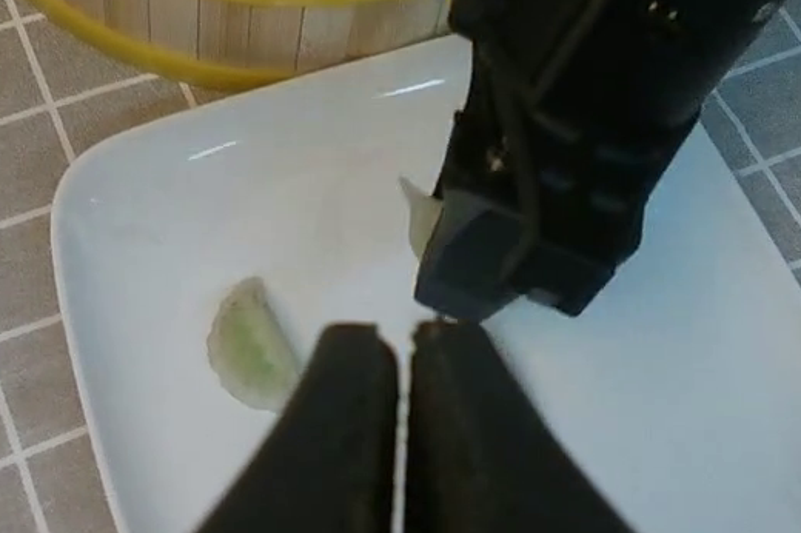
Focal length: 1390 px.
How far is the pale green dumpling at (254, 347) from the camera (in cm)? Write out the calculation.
Real span ~ 2.6 cm
Opposite edges: (212, 367), (284, 334)
Span in pixels = sqrt((284 - 212)**2 + (367 - 334)**2) = 79 px
Distance = focal length * real span / span in pixels = 1390 * 2.6 / 79 = 45.7 cm
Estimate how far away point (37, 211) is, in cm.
47.6
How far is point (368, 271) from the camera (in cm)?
47.3
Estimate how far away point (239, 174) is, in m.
0.483
